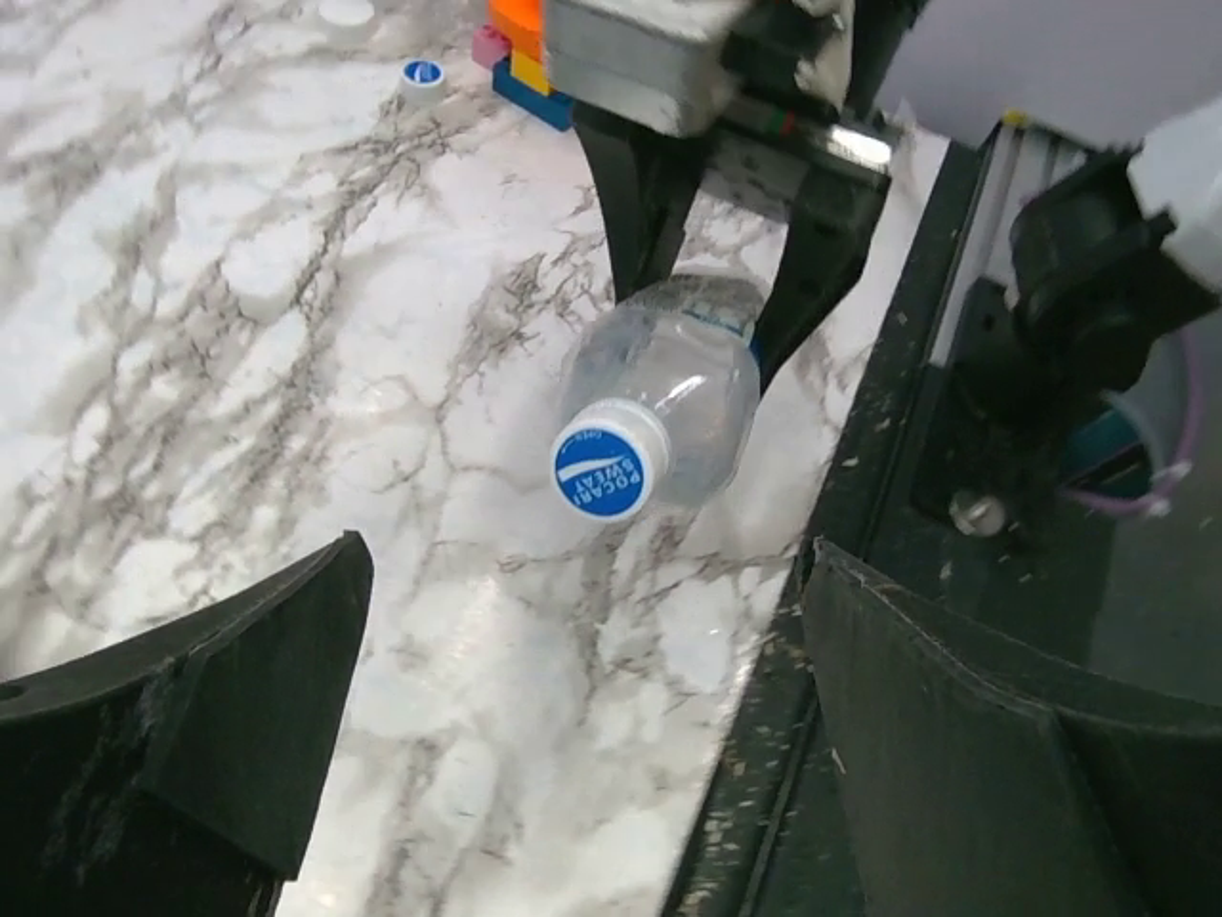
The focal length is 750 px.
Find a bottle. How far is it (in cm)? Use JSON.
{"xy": [659, 402], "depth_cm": 21.8}
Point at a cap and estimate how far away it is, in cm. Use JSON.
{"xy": [613, 453], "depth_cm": 19.3}
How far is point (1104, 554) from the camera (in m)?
0.415
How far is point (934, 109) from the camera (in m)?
0.634
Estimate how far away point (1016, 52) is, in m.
0.577
